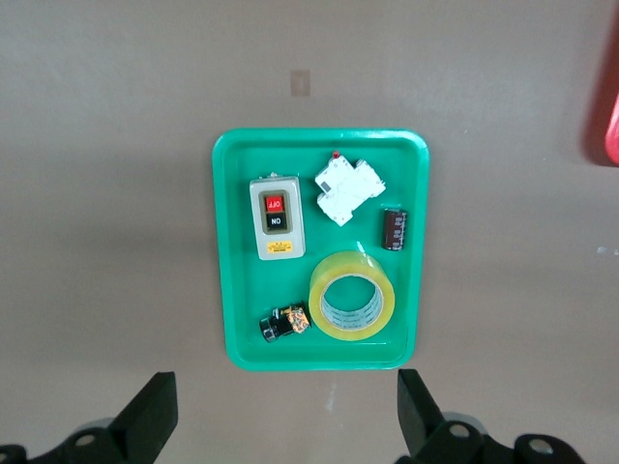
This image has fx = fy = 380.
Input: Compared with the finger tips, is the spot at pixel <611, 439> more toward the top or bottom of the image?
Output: bottom
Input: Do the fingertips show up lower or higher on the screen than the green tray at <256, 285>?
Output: lower
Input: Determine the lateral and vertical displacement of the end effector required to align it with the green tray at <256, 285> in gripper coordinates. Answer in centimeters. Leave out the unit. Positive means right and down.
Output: (-6.8, 3.8)
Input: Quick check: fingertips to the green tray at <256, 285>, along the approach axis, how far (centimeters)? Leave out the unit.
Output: 35.6
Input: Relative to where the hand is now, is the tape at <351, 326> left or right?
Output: right
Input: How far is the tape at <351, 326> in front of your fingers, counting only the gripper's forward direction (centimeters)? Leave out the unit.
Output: 32.8
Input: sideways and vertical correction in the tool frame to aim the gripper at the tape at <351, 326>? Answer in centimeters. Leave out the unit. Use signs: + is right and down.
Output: (6.2, 8.7)
